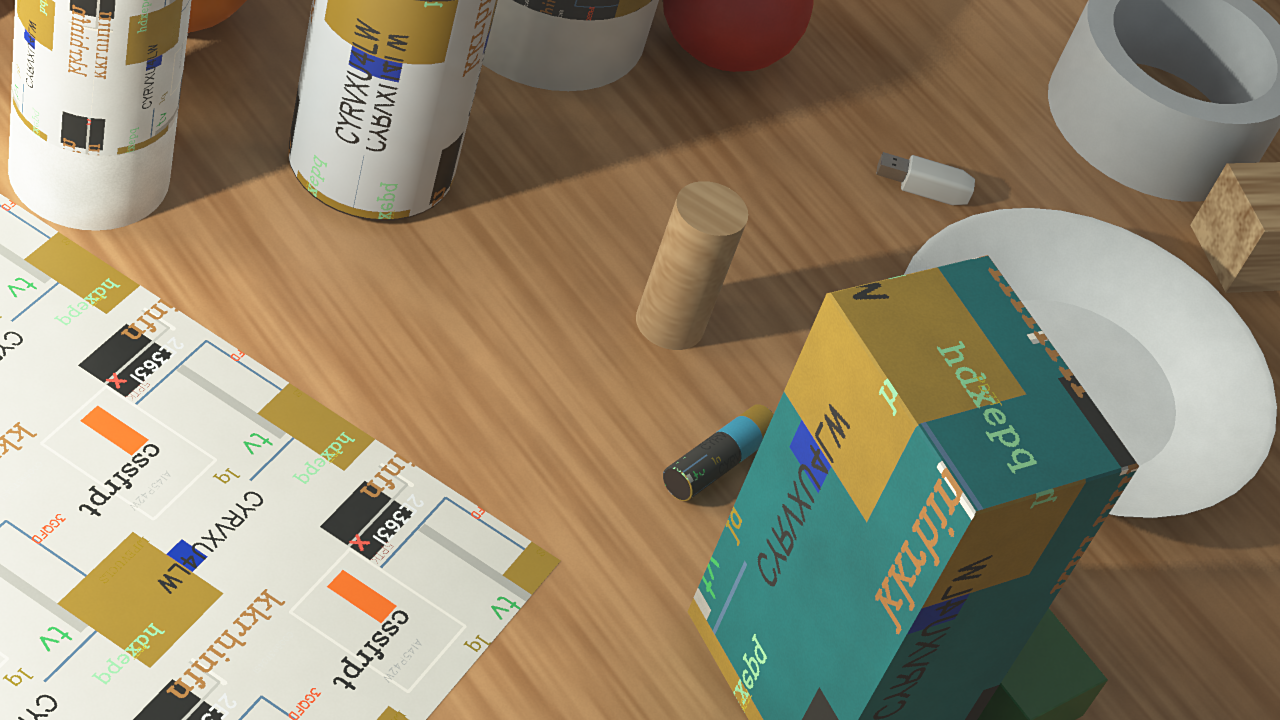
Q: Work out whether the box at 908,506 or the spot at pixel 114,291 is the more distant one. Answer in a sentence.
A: Looking at the box at 908,506 and the spot at pixel 114,291, the one further back is the spot at pixel 114,291.
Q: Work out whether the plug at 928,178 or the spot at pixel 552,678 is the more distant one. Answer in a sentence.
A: Looking at the plug at 928,178 and the spot at pixel 552,678, the one further back is the plug at 928,178.
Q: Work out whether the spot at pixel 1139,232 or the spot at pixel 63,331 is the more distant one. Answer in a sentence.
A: Looking at the spot at pixel 1139,232 and the spot at pixel 63,331, the one further back is the spot at pixel 1139,232.
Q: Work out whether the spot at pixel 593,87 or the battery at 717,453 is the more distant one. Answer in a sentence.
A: Looking at the spot at pixel 593,87 and the battery at 717,453, the one further back is the spot at pixel 593,87.
